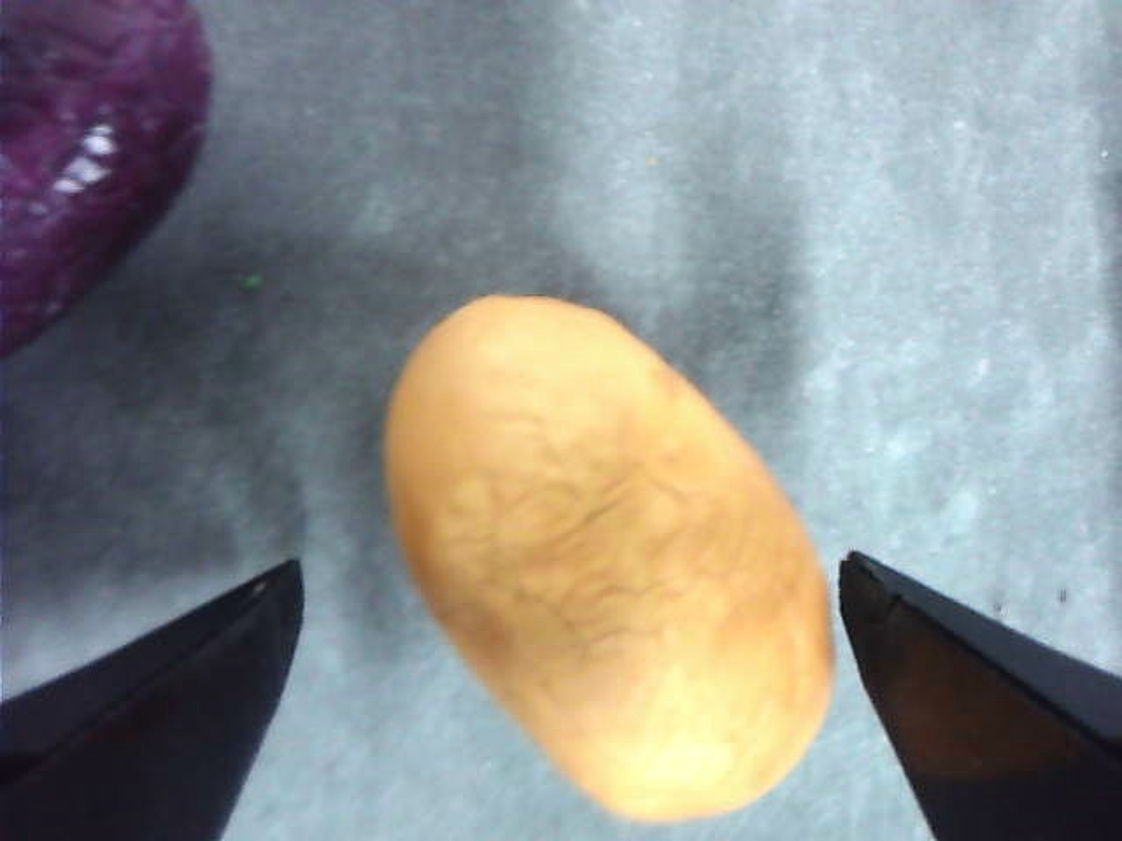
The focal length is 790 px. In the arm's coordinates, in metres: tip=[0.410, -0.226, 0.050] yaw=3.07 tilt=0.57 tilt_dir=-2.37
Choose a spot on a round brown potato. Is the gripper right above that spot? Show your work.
Round brown potato: pixel (605, 551)
Going straight down, the gripper lands at: (573, 582)
Gap right in the image ~ -0.006 m, ignoring height (the point only appears right of the landing spot because of the viewpoint)
Gap up in the image ~ 0.008 m
Image right, in the arm's axes = (cos(yaw), sin(yaw)) = (cos(3.07), sin(3.07)) = (-0.997, 0.072)
Image up, in the arm's axes = (-sin(yaw), cos(yaw)) = (-0.072, -0.997)
Move = gap right * image right + gap up * image up = -0.006 * (-0.997, 0.072) + 0.008 * (-0.072, -0.997) = (0.005, -0.008) m
Goal = tip + move = (0.410, -0.226) + (0.005, -0.008) = (0.415, -0.234) m
Length of the move = sqrt(0.005**2 + (-0.008)**2) = 0.009 m
Lined up (within 0.02 m)? 0.009 < 0.02, so yes
